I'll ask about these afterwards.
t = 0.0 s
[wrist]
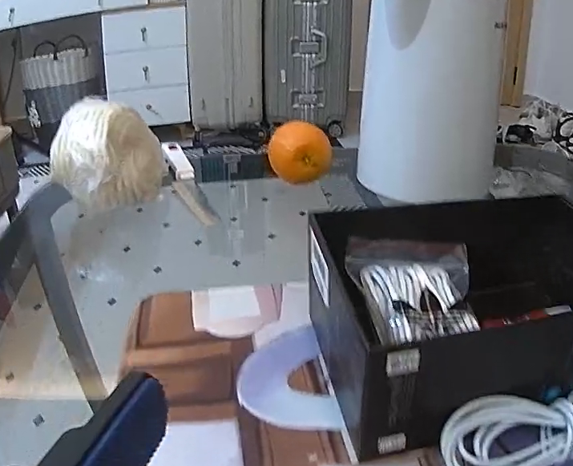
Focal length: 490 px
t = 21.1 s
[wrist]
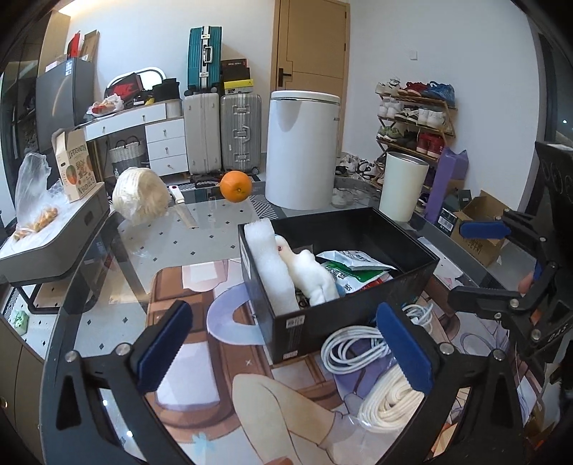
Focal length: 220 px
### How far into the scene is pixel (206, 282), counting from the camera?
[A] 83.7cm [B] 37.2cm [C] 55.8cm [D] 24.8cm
D

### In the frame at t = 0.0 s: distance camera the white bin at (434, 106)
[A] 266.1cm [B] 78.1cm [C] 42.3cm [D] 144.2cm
C

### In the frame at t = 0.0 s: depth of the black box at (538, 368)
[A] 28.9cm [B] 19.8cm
B

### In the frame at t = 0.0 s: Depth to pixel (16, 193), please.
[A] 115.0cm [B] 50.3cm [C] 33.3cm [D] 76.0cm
A

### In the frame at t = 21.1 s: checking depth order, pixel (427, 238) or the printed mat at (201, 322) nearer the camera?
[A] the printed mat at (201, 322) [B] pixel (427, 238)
A

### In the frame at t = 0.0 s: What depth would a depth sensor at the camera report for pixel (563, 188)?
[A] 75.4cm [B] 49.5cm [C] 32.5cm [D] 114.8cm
B

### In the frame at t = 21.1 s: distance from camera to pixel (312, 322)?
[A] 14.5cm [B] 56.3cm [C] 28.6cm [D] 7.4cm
A

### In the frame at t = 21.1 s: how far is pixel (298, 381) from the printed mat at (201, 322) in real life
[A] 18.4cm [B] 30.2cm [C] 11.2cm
C

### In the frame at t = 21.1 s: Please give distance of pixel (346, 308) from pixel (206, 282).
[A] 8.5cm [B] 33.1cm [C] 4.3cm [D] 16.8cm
D

